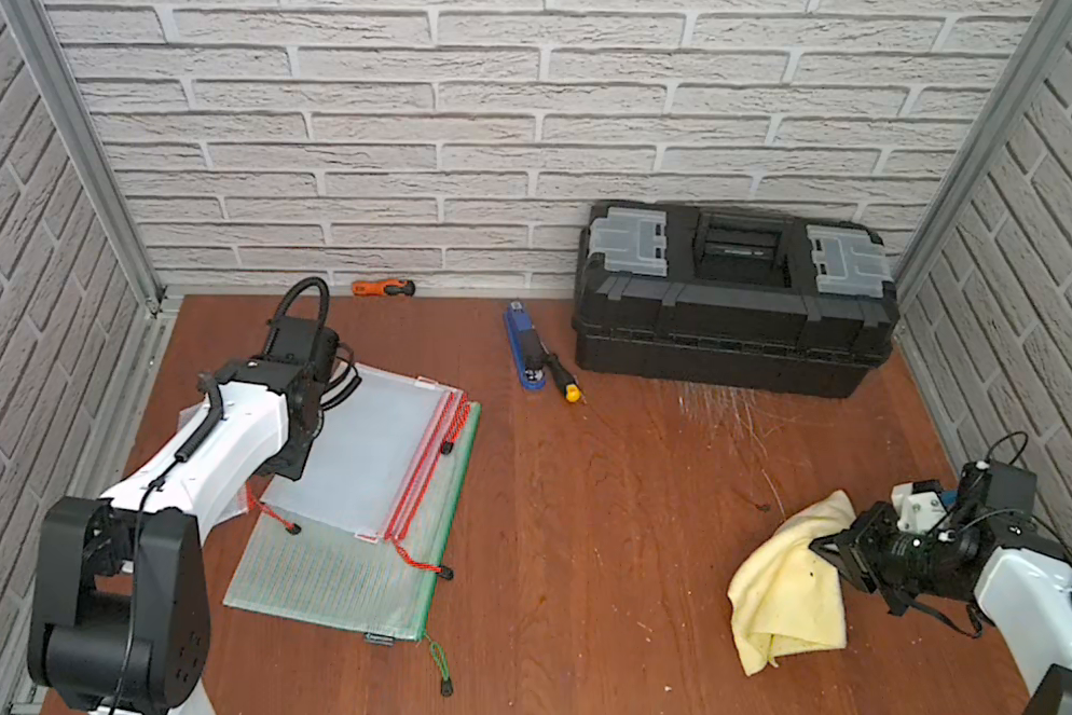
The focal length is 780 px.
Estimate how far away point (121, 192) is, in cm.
111.9
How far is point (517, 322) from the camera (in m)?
1.151
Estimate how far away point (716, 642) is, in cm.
88.9
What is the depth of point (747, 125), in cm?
104.2
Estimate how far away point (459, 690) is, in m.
0.851
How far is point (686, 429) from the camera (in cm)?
107.6
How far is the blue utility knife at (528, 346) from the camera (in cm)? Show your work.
Endpoints: (514, 300), (541, 392)
True size ≈ 14.4 cm
Apparent size = sqrt((541 - 514)^2 + (392 - 300)^2) = 96 px
Distance from the camera = focal length * true size / apparent size = 780 * 14.4 / 96 = 117.0 cm
